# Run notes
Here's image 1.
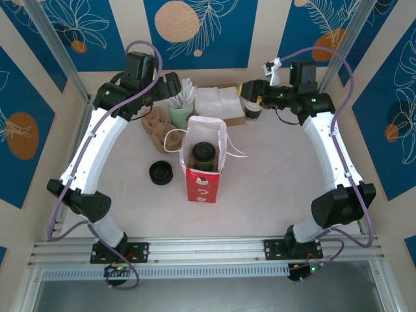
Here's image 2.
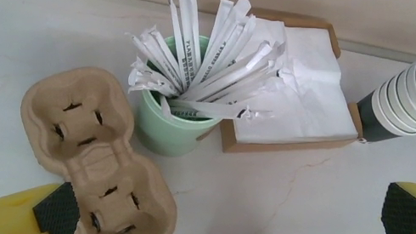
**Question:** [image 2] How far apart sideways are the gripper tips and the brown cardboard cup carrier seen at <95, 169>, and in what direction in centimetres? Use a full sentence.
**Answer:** The left/right displacement of the brown cardboard cup carrier seen at <95, 169> relative to the tool tip is 13.5 cm left.

